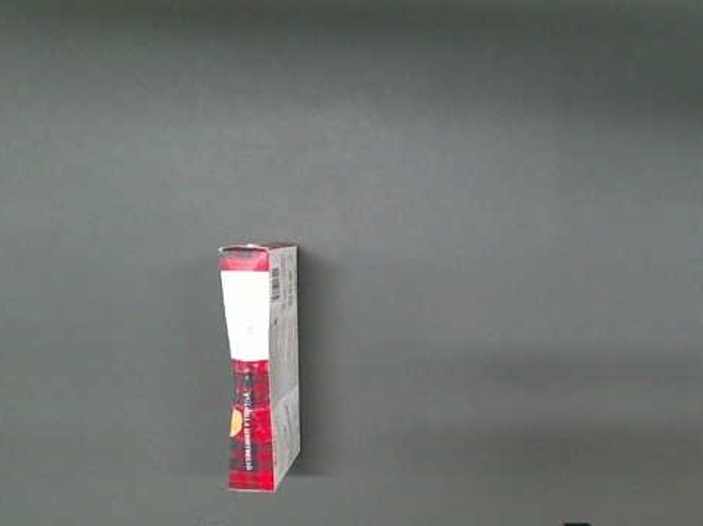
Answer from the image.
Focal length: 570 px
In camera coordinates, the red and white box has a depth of seventeen inches.
